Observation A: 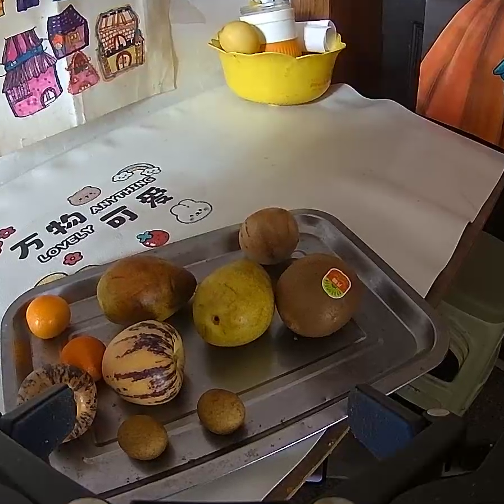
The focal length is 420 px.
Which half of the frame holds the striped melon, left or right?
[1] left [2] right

[1] left

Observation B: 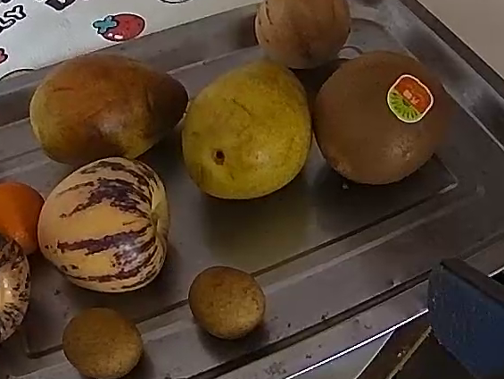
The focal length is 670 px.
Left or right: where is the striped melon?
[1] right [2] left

[2] left

